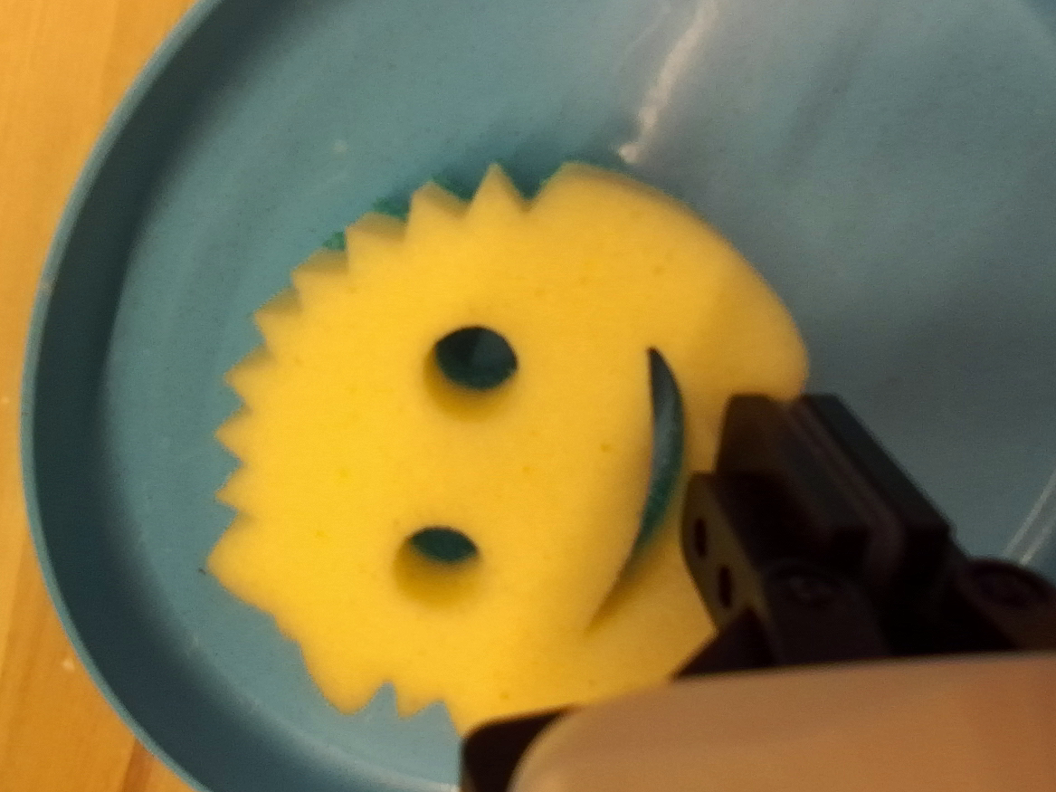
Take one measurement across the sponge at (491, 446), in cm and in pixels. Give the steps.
Actual size ≈ 10.0 cm
Opposite edges: (397, 708), (592, 167)
Size in pixels = √((592 - 397)² + (708 - 167)²) = 575 px
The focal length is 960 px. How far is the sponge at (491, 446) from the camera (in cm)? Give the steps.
Depth = focal length × actual size / size in pixels = 960 × 10.0 / 575 = 16.7 cm
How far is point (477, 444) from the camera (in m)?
0.163
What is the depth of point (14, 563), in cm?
21.8
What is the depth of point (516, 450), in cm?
16.3
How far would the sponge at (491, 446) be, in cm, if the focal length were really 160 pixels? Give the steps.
Depth = focal length × actual size / size in pixels = 160 × 10.0 / 575 = 2.8 cm
